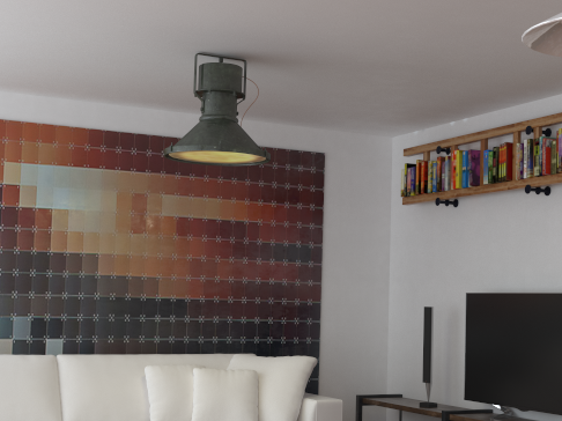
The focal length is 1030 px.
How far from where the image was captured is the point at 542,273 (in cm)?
631

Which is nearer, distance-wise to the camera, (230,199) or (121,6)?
(121,6)

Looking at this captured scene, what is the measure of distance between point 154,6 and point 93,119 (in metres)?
2.48

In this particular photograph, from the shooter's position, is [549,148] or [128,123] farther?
[128,123]

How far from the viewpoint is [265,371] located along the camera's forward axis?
6347 mm

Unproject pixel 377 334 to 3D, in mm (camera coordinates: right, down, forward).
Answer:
(751, 966, 7922)

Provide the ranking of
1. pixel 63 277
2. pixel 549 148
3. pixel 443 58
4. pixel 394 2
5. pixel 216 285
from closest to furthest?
pixel 394 2 < pixel 443 58 < pixel 549 148 < pixel 63 277 < pixel 216 285

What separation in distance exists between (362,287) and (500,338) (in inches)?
67.9

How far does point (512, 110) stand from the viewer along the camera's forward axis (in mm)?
6705

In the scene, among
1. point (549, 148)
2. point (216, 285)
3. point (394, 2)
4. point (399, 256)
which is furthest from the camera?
point (399, 256)

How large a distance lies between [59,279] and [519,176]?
10.1 ft

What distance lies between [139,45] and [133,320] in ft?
7.59

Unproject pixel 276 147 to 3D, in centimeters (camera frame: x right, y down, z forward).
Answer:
(-3, -47, 767)

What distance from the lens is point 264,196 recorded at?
7.58m

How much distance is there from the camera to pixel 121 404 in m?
6.14

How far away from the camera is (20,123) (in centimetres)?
688

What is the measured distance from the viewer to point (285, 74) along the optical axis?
19.8 ft

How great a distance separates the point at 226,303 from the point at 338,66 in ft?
7.58

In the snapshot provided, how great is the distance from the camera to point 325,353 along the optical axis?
7.72m

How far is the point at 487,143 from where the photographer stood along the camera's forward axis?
6.74 meters

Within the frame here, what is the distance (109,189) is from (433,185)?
7.37 feet

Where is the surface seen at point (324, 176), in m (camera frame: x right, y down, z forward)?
(0.33, -0.26, 7.80)
